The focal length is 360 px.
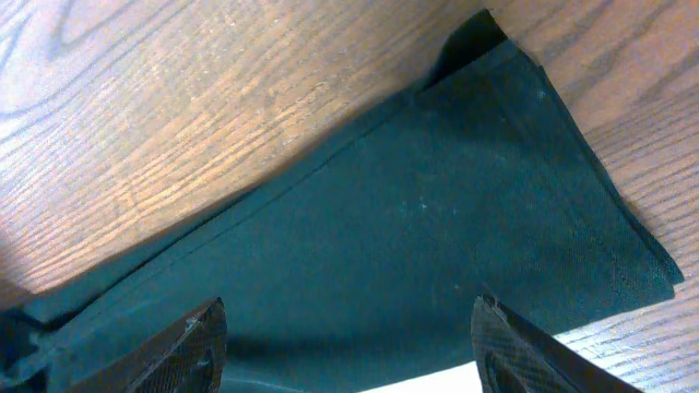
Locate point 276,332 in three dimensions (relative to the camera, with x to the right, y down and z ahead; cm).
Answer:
(-4.6, 9.1, 23.4)

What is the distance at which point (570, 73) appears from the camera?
0.168 metres

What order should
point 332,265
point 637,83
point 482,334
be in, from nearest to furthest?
point 482,334 < point 637,83 < point 332,265

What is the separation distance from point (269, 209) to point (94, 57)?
19.6 centimetres

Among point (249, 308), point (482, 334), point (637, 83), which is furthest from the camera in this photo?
point (249, 308)

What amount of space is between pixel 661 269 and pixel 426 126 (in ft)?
0.406

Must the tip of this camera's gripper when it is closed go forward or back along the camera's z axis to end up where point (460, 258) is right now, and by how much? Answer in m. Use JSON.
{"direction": "forward", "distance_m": 0.095}

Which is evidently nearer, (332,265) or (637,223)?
(637,223)

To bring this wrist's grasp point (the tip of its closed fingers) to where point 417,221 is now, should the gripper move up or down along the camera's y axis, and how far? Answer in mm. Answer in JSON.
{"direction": "up", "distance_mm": 20}

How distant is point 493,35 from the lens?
170 mm

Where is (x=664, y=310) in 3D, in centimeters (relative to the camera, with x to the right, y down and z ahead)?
(14.8, 5.4, 16.3)

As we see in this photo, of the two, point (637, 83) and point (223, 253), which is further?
point (223, 253)

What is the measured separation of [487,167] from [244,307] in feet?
0.588

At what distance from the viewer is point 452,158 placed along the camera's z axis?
18.6 cm

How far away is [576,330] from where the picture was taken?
176mm

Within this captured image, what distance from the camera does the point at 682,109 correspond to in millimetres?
155

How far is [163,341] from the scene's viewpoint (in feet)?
0.226

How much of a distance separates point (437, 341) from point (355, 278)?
0.188ft

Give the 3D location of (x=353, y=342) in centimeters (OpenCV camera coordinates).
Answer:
(0.4, 9.0, 21.7)

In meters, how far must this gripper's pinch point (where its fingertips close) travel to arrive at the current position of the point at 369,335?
0.129

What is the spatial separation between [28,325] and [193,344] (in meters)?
0.372

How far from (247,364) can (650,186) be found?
253mm

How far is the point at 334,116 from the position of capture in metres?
0.212

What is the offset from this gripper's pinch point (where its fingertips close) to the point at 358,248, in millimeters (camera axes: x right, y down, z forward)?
(8, -3, 116)

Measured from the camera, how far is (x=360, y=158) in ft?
0.673

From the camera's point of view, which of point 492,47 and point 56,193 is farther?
point 56,193

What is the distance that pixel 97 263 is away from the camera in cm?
29.6
